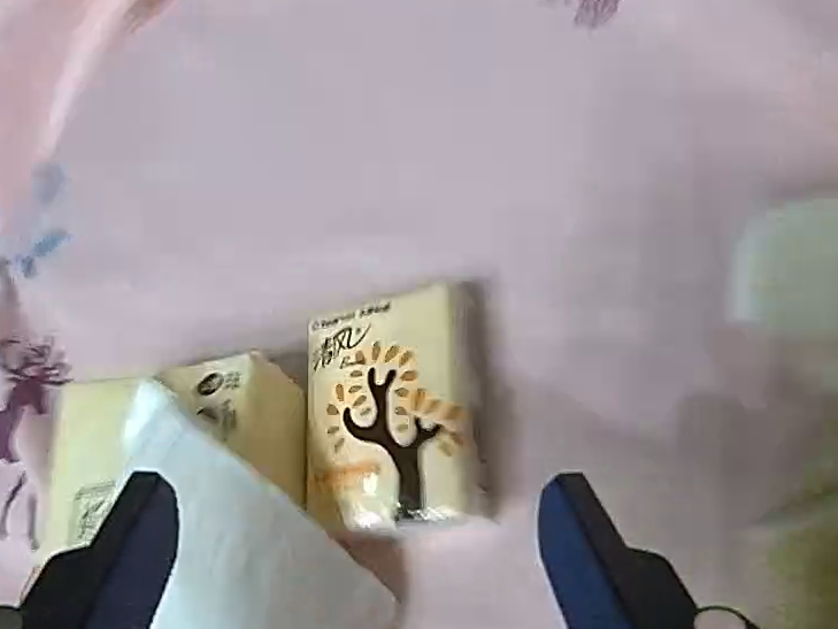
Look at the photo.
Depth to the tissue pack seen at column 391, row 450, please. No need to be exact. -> 20 centimeters.
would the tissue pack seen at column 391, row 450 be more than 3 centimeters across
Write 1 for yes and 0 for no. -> 1
